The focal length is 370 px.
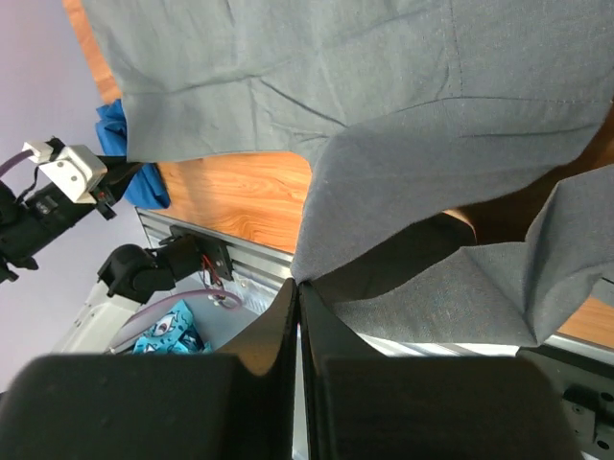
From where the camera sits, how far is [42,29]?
682mm

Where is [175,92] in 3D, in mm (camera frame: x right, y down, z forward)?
(-163, -174, 472)

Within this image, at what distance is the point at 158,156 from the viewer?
0.521 m

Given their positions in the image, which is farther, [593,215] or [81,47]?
[81,47]

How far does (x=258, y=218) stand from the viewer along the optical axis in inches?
18.09

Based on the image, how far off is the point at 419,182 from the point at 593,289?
0.104m

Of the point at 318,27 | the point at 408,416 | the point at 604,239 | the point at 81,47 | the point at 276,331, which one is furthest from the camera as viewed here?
the point at 81,47

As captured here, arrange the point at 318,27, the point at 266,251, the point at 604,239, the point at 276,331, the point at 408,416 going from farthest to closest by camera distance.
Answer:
the point at 266,251
the point at 318,27
the point at 604,239
the point at 276,331
the point at 408,416

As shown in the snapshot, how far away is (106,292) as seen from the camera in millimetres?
541

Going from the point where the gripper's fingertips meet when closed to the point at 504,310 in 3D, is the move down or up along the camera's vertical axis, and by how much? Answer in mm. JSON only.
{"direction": "down", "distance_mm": 22}

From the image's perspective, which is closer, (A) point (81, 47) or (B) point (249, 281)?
(B) point (249, 281)

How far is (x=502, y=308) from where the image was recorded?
0.626 feet

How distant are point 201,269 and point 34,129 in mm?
434

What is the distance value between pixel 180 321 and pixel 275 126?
24.46 inches

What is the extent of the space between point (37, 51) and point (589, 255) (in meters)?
0.880

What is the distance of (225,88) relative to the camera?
0.390 m

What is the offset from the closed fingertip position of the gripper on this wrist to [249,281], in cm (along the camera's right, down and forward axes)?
(-7.7, 5.8, 40.0)

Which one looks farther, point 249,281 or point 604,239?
point 249,281

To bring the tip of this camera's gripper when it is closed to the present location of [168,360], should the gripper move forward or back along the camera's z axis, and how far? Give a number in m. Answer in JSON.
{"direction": "back", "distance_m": 0.116}

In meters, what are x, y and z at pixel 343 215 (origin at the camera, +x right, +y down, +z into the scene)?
(0.024, -0.008, 0.216)

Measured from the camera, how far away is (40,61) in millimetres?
689

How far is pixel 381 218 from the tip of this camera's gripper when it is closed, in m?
0.085

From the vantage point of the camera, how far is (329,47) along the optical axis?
270 millimetres

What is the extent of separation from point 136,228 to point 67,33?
41.4 centimetres

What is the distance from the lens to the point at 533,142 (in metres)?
0.194

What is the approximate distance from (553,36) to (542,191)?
0.260 ft

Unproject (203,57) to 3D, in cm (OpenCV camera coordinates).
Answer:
(-10.5, -18.1, 39.0)
